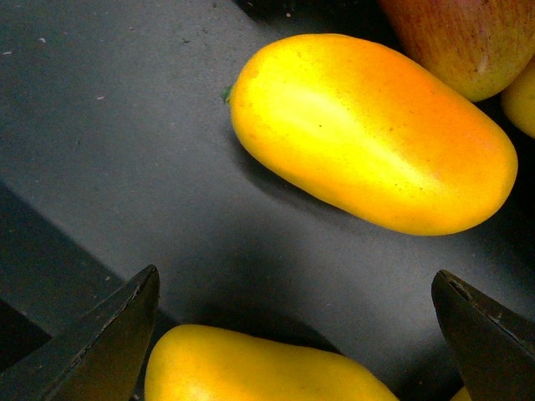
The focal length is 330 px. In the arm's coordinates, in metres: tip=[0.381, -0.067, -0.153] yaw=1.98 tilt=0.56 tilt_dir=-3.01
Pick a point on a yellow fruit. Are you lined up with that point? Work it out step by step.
Yellow fruit: pixel (340, 114)
Spot straight below the gripper: (262, 252)
Offset right in the image ~ 0.015 m
Offset up in the image ~ 0.051 m
Image right, in the arm's axes = (cos(yaw), sin(yaw)) = (cos(1.98), sin(1.98)) = (-0.398, 0.917)
Image up, in the arm's axes = (-sin(yaw), cos(yaw)) = (-0.917, -0.398)
Move = offset right * image right + offset up * image up = 0.015 * (-0.398, 0.917) + 0.051 * (-0.917, -0.398) = (-0.053, -0.007) m
New position = tip + move = (0.381, -0.067) + (-0.053, -0.007) = (0.328, -0.074) m
Distance to move = sqrt((-0.053)**2 + (-0.007)**2) = 0.053 m
Lined up (within 0.02 m)? 0.053 >= 0.02, so no
